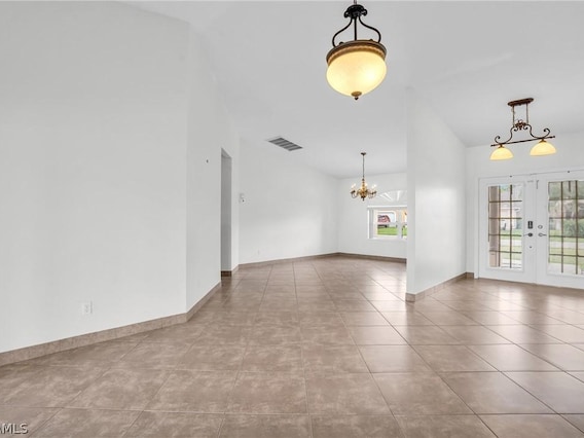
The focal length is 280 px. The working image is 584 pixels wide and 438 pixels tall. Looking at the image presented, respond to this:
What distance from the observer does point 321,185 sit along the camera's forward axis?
957 cm

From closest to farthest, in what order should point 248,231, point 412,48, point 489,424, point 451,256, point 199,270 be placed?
point 489,424
point 412,48
point 199,270
point 451,256
point 248,231

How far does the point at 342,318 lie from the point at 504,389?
168 cm

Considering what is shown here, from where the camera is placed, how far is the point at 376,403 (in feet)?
5.94

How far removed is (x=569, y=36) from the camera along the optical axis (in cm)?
284

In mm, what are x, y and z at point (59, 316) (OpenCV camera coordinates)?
(-2126, 885, 2488)

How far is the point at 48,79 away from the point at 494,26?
166 inches

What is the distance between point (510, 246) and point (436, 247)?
2.32 metres

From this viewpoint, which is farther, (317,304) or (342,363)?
(317,304)

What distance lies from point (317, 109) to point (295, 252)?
469cm

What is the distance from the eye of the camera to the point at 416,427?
160cm

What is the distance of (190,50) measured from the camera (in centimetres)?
320

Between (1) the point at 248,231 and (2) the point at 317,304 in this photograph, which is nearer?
(2) the point at 317,304

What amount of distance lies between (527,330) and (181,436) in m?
3.59

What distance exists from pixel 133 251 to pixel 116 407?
153 centimetres

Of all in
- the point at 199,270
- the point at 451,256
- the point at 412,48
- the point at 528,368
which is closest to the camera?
the point at 528,368

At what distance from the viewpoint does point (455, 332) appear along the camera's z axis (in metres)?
3.05

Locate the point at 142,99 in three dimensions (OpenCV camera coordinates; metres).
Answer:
(-1.60, -1.28, 2.94)

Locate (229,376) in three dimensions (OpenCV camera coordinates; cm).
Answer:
(-47, 119, 209)

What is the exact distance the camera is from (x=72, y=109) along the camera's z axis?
2.58 m

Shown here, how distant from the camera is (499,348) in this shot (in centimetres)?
268

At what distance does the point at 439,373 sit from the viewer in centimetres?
219

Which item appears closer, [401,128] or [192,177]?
[192,177]
